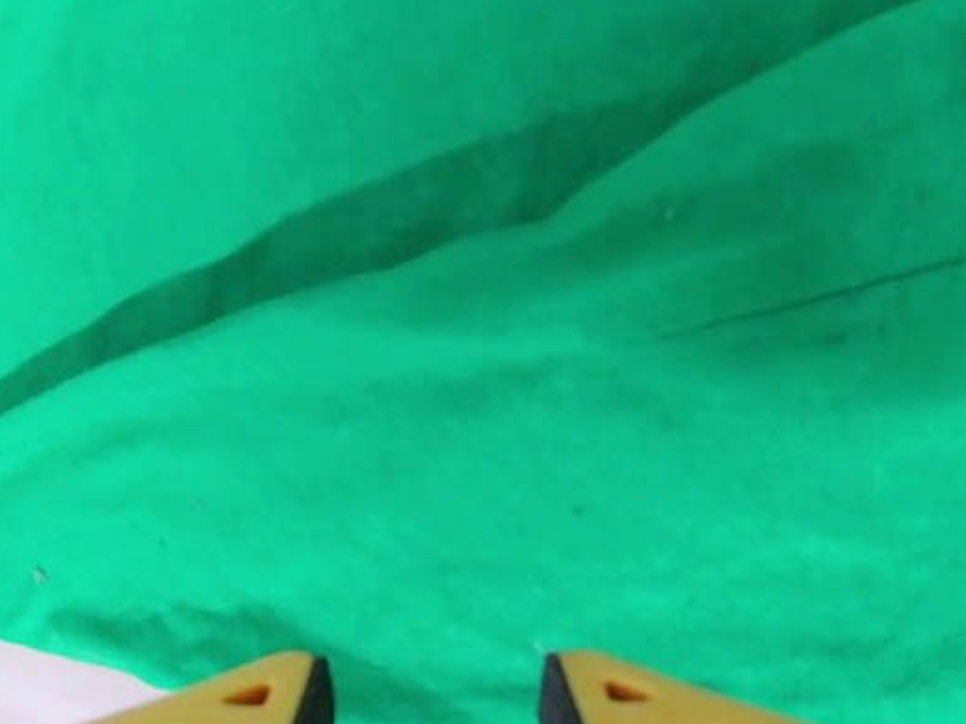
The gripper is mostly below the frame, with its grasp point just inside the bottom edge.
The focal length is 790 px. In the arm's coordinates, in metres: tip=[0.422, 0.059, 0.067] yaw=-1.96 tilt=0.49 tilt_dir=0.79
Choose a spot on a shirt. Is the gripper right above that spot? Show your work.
Shirt: at (489, 340)
Spot straight below the gripper: (594, 498)
Offset right in the picture ~ -0.020 m
Offset up in the picture ~ 0.026 m
Picture right, in the arm's axes = (cos(yaw), sin(yaw)) = (cos(-1.96), sin(-1.96)) = (-0.379, -0.925)
Picture up, in the arm's axes = (-sin(yaw), cos(yaw)) = (0.925, -0.379)
Move = offset right * picture right + offset up * picture up = -0.020 * (-0.379, -0.925) + 0.026 * (0.925, -0.379) = (0.032, 0.009) m
Target = tip + move = (0.422, 0.059) + (0.032, 0.009) = (0.454, 0.068) m
Length of the move = sqrt(0.032**2 + 0.009**2) = 0.033 m
Lined up (within 0.02 m)? 0.033 >= 0.02, so no
